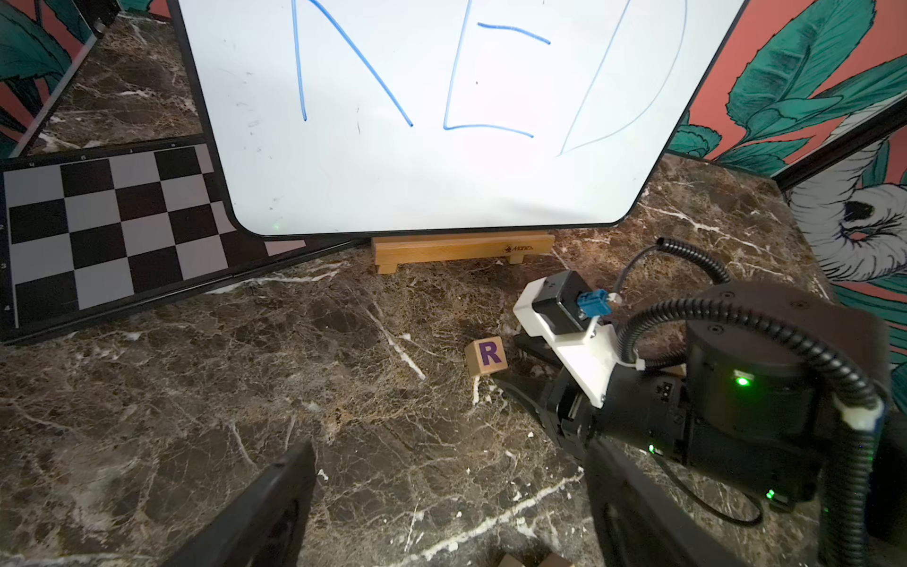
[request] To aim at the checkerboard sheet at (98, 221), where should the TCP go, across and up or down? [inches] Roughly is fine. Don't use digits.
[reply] Eleven inches to the left, then zero inches up
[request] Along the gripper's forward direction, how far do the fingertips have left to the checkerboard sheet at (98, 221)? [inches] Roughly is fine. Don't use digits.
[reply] Seven inches
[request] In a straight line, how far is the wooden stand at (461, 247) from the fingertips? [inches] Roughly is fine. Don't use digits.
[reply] Nine inches
